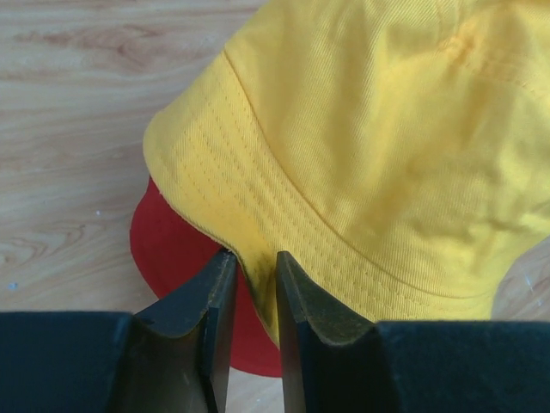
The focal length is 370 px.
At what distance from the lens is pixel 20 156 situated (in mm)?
298

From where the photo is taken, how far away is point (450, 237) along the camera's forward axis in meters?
0.165

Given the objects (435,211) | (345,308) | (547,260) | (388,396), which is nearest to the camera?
(388,396)

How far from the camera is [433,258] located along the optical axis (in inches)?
6.45

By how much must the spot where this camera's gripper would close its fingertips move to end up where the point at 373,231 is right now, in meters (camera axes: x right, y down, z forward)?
(0.050, -0.009, 0.015)

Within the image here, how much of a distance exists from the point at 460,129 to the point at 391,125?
3.1 cm

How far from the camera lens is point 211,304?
0.282 feet

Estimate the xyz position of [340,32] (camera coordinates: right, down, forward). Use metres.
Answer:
(0.027, -0.071, 0.152)

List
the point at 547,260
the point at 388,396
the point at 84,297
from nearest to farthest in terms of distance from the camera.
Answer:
the point at 388,396 → the point at 84,297 → the point at 547,260

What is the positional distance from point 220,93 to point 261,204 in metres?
0.048

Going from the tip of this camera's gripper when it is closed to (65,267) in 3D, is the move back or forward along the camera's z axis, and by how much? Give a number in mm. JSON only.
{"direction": "forward", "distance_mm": 140}

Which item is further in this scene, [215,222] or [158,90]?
[158,90]

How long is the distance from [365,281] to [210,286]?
0.280 ft

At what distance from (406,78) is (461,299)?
10.2 cm

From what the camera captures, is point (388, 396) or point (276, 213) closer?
point (388, 396)

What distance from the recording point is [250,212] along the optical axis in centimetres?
15.0

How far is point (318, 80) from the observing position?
0.506 ft

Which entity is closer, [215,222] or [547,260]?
[215,222]

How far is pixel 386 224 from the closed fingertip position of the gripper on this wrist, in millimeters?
59

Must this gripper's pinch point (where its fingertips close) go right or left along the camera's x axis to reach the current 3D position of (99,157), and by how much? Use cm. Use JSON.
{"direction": "left", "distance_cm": 14.9}

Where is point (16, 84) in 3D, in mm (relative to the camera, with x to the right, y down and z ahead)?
(-227, -107, 313)

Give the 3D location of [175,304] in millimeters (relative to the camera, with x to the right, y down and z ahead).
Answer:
(-23, 23, 85)

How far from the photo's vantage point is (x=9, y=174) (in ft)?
0.957

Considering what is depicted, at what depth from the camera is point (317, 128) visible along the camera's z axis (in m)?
0.156

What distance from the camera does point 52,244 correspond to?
29.0cm

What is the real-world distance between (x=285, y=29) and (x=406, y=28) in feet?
0.166

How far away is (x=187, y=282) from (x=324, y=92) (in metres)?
0.097
